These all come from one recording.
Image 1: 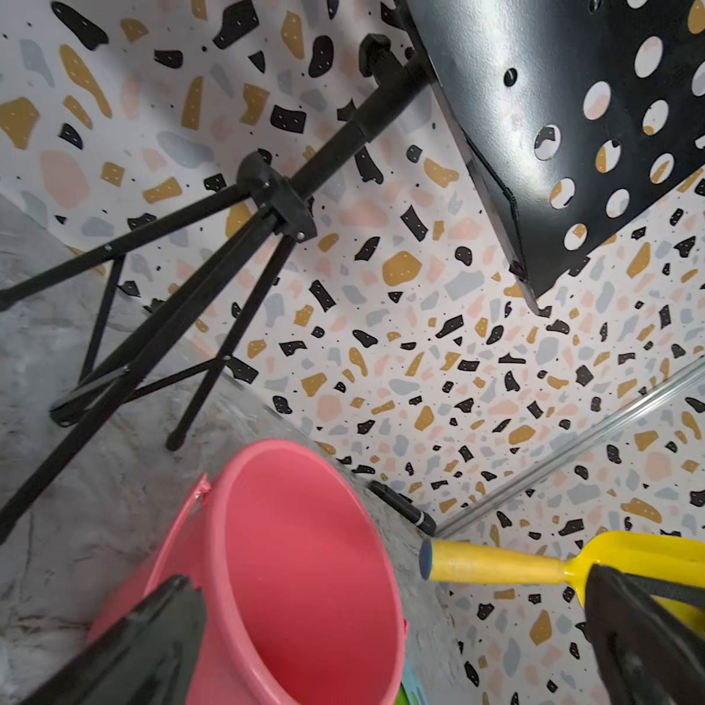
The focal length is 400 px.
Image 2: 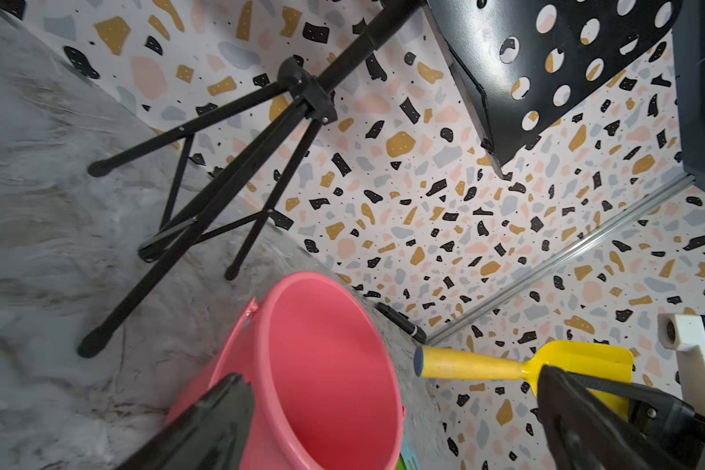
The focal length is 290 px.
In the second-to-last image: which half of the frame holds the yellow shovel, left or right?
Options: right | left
right

